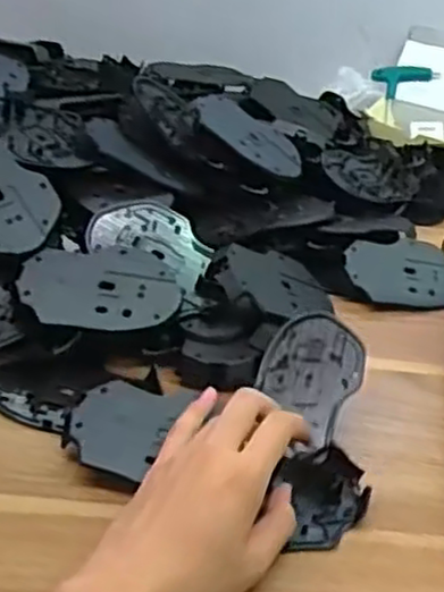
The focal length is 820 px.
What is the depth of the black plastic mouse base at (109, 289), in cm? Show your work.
Edges: (16, 289), (182, 289)
Real size ≈ 12.0 cm
Apparent size = 182 − 16 = 166 px
Distance = focal length × real size ÷ apparent size = 820 × 12.0 ÷ 166 = 59.3 cm
